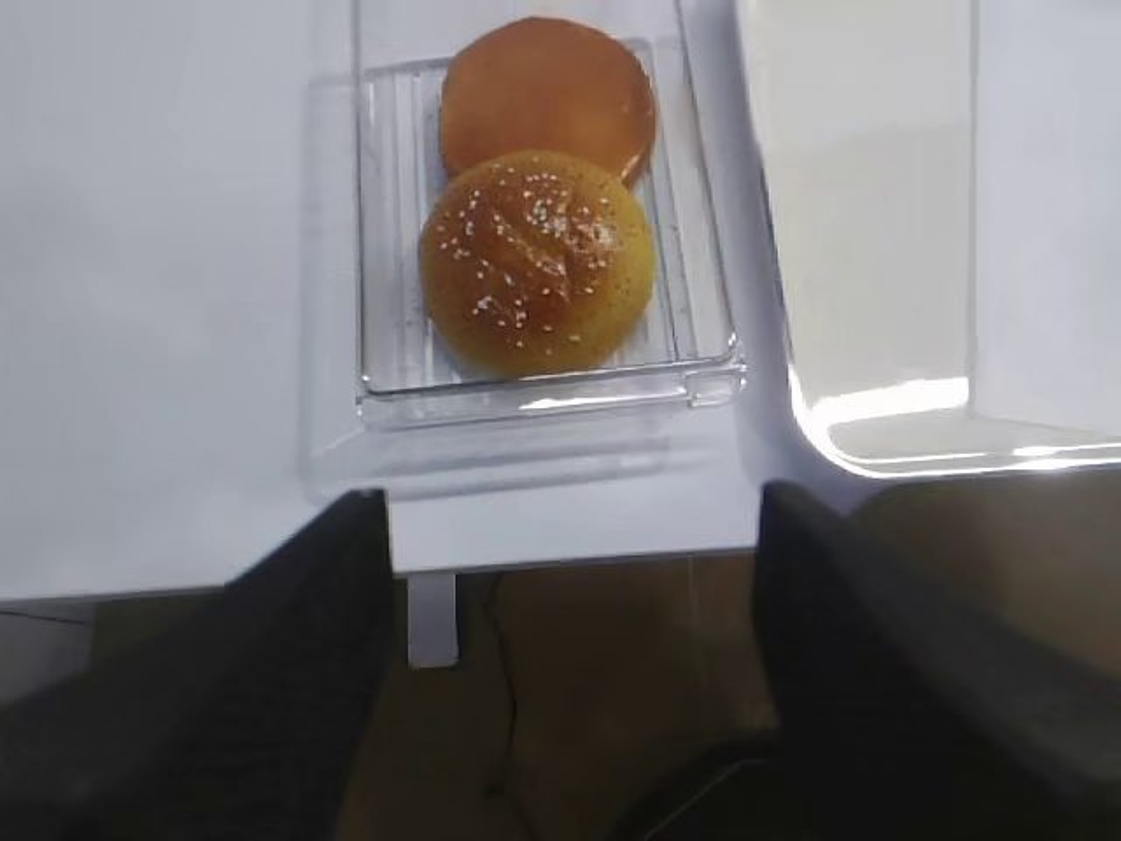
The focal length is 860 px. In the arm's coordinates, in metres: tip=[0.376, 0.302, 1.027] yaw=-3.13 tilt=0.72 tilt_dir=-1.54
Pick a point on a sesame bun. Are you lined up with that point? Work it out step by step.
Sesame bun: at (535, 240)
Spot straight below the gripper: (571, 679)
Error right in the image ≈ -0.011 m
Error up in the image ≈ 0.141 m
Image right, in the arm's axes = (cos(yaw), sin(yaw)) = (cos(-3.13), sin(-3.13)) = (-1.000, -0.012)
Image up, in the arm's axes = (-sin(yaw), cos(yaw)) = (0.012, -1.000)
Move = error right × image right + error up × image up = -0.011 × (-1.000, -0.012) + 0.141 × (0.012, -1.000) = (0.013, -0.141) m
Goal = tip + move = (0.376, 0.302) + (0.013, -0.141) = (0.389, 0.161) m
Distance to move = √(0.013² + (-0.141)²) = 0.142 m
Lined up (within 0.02 m)? 0.142 ≥ 0.02, so no
